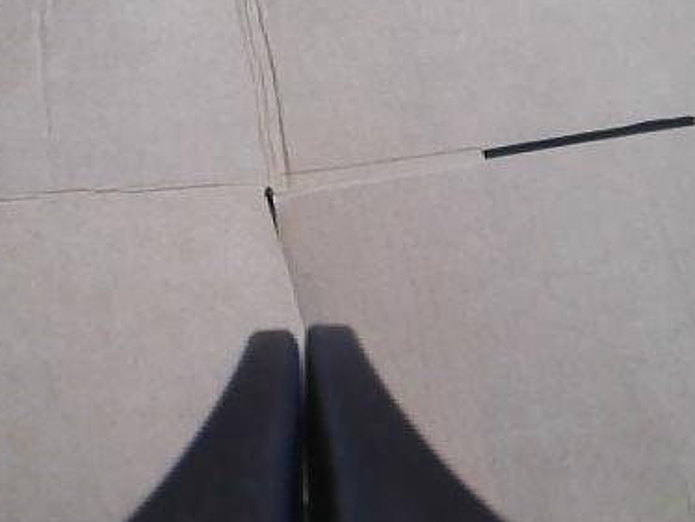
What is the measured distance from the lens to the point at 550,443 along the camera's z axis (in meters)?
0.234

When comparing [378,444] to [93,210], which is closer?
[378,444]

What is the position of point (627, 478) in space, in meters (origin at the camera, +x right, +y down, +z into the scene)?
(0.066, 0.051, 0.232)

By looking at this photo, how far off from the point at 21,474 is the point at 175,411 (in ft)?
0.123

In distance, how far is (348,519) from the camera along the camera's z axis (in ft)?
0.254

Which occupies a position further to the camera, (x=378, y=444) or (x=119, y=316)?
(x=119, y=316)

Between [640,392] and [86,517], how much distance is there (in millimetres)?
136

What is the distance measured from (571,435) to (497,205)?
6.1cm

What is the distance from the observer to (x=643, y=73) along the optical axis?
0.869 feet

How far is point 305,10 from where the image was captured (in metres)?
0.268

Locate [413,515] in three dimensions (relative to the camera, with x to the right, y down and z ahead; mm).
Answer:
(5, 20, 78)

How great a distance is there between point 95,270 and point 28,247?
0.063 ft

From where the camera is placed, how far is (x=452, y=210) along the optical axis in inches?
9.87

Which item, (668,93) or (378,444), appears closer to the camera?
(378,444)

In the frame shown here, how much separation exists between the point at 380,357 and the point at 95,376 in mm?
71

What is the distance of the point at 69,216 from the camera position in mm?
243

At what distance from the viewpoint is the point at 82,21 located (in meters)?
0.264

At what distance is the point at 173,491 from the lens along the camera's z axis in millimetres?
82

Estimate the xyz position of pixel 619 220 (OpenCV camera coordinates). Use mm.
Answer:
(72, -11, 251)

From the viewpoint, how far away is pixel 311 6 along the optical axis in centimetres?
26.9

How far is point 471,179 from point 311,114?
0.048 meters
